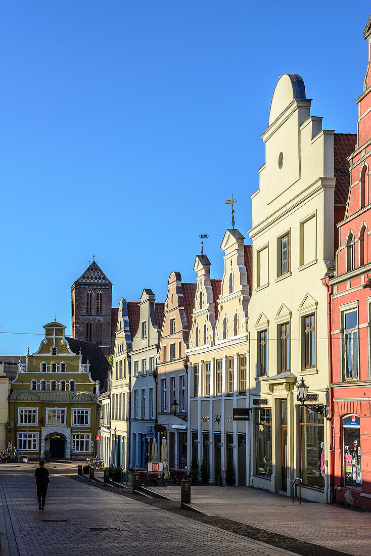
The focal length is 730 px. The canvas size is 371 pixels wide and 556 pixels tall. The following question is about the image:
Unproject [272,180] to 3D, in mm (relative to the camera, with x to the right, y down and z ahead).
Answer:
(3524, -3953, 29547)

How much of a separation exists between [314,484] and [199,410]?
15.2 m

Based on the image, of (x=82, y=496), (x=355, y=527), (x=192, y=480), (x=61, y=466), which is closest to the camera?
(x=355, y=527)

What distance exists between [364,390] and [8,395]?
59.5 meters

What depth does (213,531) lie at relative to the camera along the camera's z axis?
16.3 m

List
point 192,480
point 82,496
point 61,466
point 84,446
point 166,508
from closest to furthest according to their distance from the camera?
point 166,508, point 82,496, point 192,480, point 61,466, point 84,446

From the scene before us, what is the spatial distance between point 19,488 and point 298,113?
20.5 meters

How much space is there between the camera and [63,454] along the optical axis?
255 feet

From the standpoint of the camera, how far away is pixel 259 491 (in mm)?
28062

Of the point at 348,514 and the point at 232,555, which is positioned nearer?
the point at 232,555

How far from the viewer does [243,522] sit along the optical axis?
18.0 meters

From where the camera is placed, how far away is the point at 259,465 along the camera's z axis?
29.8 metres

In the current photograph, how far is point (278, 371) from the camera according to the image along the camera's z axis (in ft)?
91.7

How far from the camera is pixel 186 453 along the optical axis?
40.7 meters

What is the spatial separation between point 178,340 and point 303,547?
100 feet

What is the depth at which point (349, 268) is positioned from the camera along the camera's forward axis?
22094mm

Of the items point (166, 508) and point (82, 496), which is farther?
point (82, 496)

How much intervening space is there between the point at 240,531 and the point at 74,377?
62.0 meters

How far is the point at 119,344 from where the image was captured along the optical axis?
2485 inches

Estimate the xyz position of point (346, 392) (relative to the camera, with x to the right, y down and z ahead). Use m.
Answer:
(4.77, 3.38, 21.58)

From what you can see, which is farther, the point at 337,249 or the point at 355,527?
the point at 337,249

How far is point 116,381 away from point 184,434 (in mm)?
23223

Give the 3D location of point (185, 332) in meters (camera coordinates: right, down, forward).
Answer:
(0.02, 3.24, 43.66)
